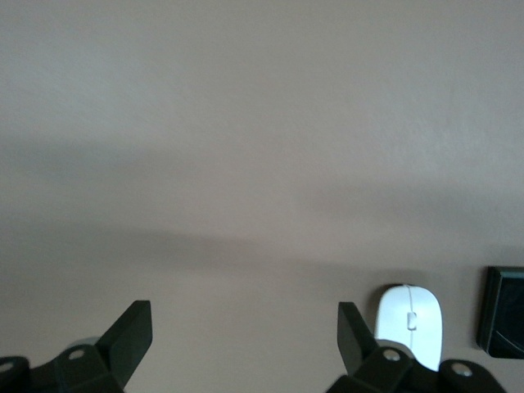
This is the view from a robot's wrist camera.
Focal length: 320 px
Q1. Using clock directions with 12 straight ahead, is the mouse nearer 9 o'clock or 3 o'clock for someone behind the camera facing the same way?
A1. 3 o'clock.

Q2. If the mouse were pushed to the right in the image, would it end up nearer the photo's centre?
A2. No.

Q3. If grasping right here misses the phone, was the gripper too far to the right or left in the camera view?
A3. Left.

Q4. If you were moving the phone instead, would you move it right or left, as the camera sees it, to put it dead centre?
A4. Left.

